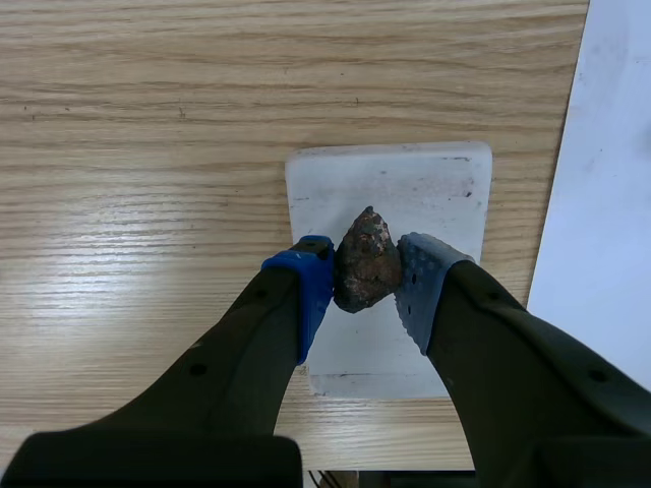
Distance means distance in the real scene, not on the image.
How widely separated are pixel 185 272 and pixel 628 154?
0.153m

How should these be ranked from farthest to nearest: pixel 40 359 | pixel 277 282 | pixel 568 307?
pixel 40 359, pixel 568 307, pixel 277 282

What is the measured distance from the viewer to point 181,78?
0.382ft

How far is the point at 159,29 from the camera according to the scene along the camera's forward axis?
4.35 inches

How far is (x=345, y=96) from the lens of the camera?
11.7cm

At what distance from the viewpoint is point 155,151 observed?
0.127 metres

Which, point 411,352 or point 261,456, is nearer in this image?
point 261,456

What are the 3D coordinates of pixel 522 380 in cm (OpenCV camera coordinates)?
(3.9, 2.6, 8.0)

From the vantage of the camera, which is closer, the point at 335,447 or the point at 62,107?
the point at 62,107

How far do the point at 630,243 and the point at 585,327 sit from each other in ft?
0.121

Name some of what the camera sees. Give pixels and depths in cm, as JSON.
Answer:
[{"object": "mineral", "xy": [366, 262], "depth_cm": 12.1}, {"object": "streak plate", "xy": [407, 183], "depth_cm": 11.5}]

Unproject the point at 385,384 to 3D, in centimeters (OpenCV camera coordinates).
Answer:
(2.1, 5.1, 15.3)

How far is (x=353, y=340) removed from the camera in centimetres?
14.2

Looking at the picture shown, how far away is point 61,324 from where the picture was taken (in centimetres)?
16.3

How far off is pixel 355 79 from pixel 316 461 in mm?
178

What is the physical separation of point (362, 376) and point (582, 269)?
8.8 centimetres

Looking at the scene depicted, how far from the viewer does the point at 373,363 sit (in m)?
0.148

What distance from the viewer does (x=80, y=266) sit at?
0.150m
